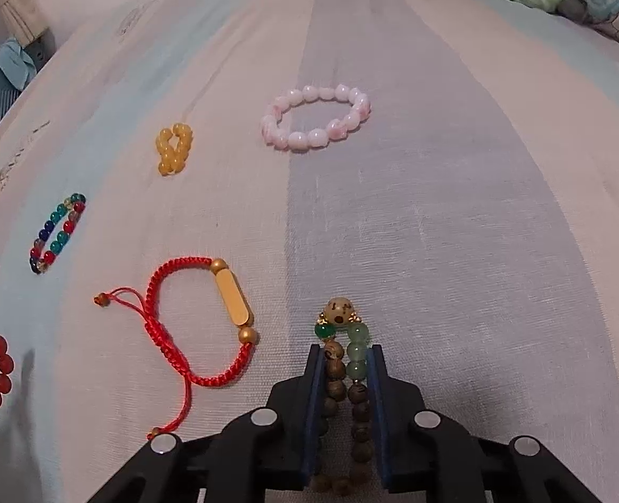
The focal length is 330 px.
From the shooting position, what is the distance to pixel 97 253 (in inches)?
7.13

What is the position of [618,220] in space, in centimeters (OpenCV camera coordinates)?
(17.7, -2.3, 12.6)

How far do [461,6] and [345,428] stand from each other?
1.804 ft

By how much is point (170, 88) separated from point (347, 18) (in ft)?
0.758

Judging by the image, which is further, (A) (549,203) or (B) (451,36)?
(B) (451,36)

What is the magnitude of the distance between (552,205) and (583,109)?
0.141 meters

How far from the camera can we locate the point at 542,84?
205mm

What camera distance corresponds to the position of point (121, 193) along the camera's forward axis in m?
0.208

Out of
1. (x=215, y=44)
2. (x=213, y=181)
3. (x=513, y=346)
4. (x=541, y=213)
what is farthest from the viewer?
(x=215, y=44)

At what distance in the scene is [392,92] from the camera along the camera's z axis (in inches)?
8.38

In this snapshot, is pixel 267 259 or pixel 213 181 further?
pixel 213 181

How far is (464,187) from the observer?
154 millimetres

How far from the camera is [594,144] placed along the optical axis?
0.158 meters

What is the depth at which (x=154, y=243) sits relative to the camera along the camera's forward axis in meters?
0.173

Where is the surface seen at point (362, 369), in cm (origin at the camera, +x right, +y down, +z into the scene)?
(2.0, 4.4, 11.6)

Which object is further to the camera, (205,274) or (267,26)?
(267,26)

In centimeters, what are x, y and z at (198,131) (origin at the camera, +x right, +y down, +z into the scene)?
(-8.6, -9.2, 22.9)

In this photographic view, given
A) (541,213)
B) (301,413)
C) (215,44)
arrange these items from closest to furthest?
(301,413), (541,213), (215,44)

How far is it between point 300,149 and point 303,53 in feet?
0.541

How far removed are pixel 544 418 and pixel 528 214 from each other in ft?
0.329

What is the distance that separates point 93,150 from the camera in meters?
0.268

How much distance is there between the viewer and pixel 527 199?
0.144 meters

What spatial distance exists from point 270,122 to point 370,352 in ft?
0.507
